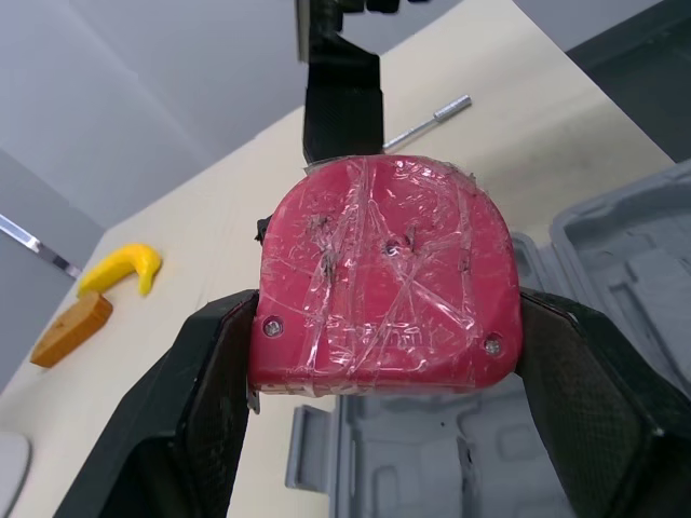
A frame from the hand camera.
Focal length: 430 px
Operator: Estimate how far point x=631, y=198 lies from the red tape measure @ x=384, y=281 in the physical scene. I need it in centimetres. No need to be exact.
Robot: ~17 centimetres
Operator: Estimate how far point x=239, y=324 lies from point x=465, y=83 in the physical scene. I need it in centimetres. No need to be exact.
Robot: ~39 centimetres
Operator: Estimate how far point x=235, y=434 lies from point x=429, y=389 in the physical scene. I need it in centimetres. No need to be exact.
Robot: ~4 centimetres
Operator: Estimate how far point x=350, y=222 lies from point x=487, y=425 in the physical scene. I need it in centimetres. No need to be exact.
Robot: ~13 centimetres
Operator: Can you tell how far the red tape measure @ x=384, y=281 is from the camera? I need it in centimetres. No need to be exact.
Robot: ~9 centimetres
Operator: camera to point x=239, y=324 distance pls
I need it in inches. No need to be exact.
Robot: ~3 inches
